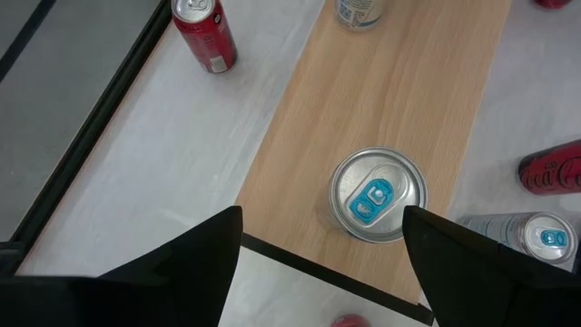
Prompt: If motion from the red can @ (x=201, y=22)'s position to the silver can @ (x=378, y=183)'s position continued one more equal step, would it end up to the left or right of the silver can @ (x=378, y=183)?
Response: right

Prompt: If you were aiming the camera, would you swing it left or right to put the red can @ (x=201, y=22) dead centre?
Response: left

